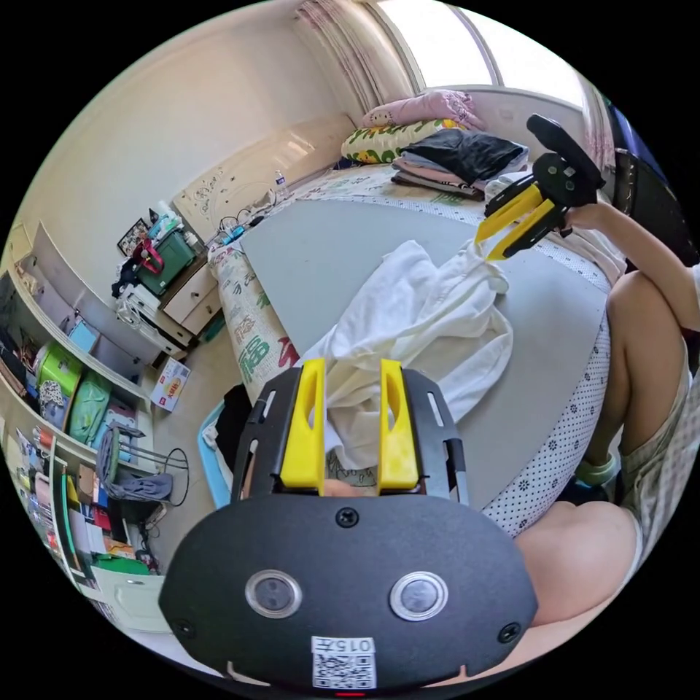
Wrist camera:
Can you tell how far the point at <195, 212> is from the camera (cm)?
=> 134.0
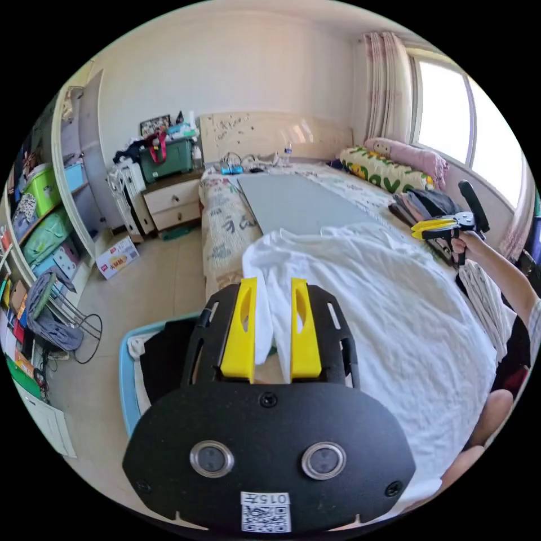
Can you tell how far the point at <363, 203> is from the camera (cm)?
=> 73.4
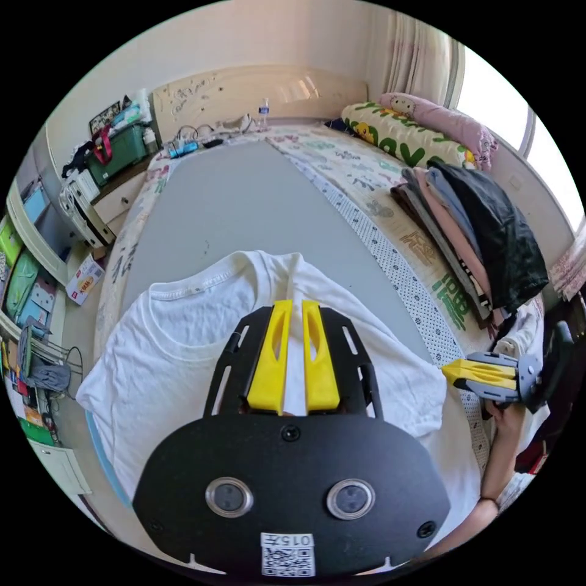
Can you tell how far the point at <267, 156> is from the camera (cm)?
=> 56.9
